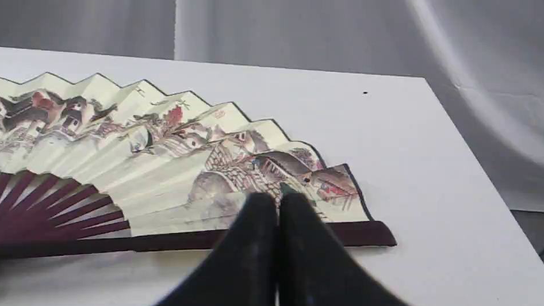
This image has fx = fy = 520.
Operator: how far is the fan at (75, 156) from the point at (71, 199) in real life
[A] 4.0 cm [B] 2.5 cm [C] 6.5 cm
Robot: C
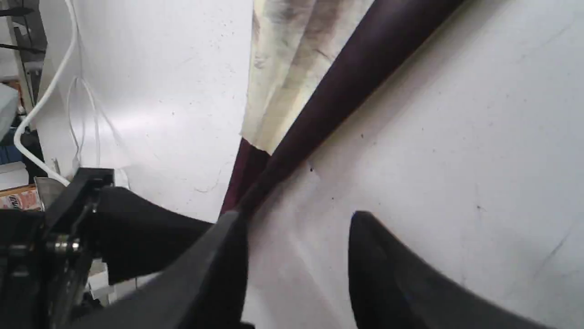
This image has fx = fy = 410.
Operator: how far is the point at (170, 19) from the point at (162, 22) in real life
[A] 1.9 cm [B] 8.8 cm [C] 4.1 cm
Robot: A
